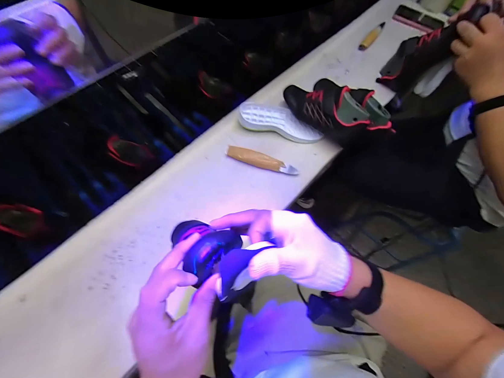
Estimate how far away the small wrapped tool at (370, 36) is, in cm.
69.6
